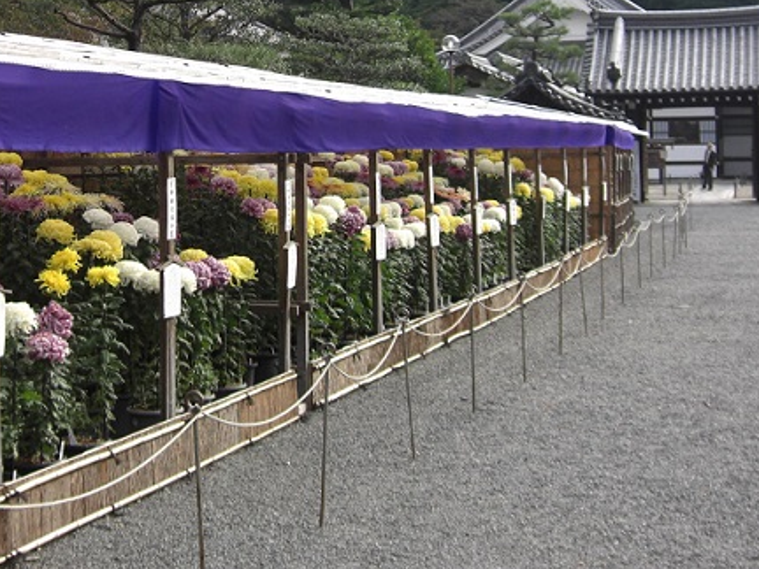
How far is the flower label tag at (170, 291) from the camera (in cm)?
688.3
